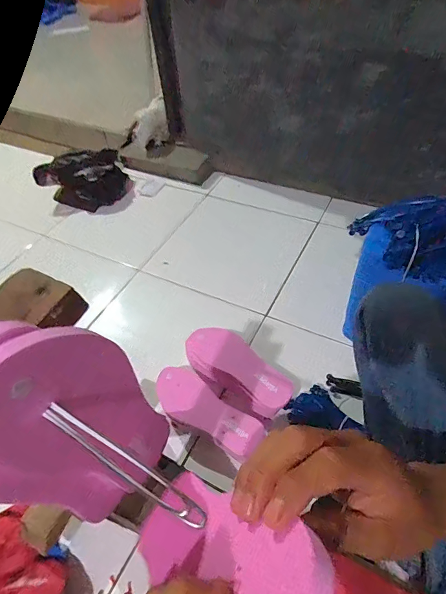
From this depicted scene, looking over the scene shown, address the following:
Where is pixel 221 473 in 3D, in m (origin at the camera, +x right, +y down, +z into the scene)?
(-0.003, 0.331, 0.681)

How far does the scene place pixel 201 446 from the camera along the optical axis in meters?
0.701

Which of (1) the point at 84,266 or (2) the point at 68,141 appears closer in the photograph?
(1) the point at 84,266

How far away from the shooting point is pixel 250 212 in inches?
46.26

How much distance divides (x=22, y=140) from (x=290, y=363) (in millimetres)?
1692

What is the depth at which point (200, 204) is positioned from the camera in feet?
3.905

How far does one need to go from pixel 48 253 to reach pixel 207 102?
668 mm

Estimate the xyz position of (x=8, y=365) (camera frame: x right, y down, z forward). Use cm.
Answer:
(-11.1, 3.5, 18.9)

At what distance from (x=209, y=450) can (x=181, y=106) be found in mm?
1043

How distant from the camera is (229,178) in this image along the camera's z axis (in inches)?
49.23

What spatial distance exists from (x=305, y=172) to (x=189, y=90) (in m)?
0.434

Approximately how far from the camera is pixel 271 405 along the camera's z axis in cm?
69.2

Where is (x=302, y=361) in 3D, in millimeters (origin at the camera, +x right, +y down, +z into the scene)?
(176, 142, 804)

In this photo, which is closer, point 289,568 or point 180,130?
point 289,568

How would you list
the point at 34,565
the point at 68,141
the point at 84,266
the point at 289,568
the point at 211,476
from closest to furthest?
the point at 289,568 < the point at 34,565 < the point at 211,476 < the point at 84,266 < the point at 68,141

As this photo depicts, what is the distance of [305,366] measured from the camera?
31.44 inches

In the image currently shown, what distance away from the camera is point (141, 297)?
1.077 metres

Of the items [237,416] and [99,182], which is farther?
[99,182]

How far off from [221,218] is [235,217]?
0.047 m

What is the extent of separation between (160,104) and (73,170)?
377 millimetres

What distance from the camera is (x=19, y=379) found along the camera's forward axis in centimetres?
19.6

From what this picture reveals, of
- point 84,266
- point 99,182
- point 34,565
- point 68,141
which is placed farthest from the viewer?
point 68,141

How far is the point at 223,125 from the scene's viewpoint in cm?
111.5
